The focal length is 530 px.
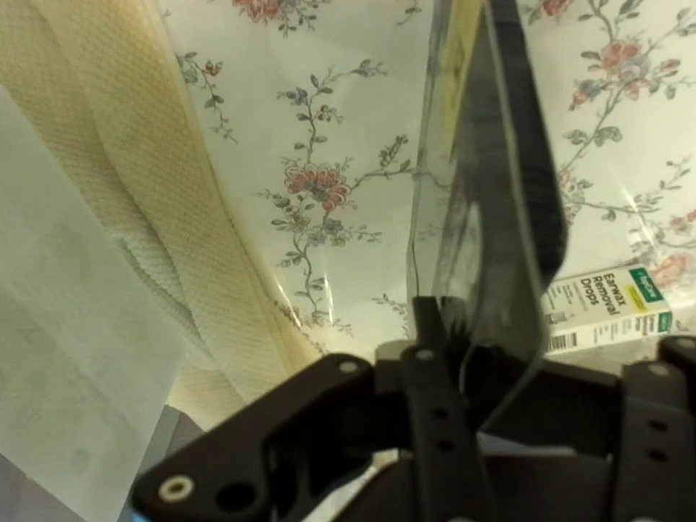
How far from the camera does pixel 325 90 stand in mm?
307

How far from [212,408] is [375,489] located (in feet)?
1.153

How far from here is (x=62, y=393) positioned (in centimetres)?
20.1

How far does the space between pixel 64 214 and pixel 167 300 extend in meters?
0.130

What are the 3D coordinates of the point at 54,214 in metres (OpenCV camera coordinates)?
(-0.119, -0.019, 0.215)

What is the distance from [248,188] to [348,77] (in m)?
0.097

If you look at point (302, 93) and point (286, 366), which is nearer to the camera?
point (302, 93)

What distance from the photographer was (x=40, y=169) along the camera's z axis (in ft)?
0.696

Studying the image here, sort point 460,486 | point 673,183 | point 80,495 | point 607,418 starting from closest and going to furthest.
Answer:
1. point 460,486
2. point 607,418
3. point 80,495
4. point 673,183

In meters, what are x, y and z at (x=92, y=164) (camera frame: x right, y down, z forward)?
(-0.137, -0.052, 0.283)

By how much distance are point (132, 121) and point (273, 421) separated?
237 mm

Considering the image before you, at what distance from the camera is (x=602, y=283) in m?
0.379

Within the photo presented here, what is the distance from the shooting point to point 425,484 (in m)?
0.076

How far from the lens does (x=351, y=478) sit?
0.385ft

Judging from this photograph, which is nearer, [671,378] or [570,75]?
[671,378]

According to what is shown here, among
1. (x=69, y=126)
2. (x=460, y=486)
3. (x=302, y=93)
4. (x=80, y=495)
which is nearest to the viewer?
(x=460, y=486)

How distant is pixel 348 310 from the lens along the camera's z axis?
0.417 metres

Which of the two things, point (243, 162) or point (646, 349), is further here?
point (646, 349)

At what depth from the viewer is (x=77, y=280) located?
220 mm

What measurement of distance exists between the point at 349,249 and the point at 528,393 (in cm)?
28.1

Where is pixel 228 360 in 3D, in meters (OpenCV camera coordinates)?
(-0.084, 0.070, 0.371)

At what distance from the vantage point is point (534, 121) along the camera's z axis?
96mm

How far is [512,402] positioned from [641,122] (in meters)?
0.278
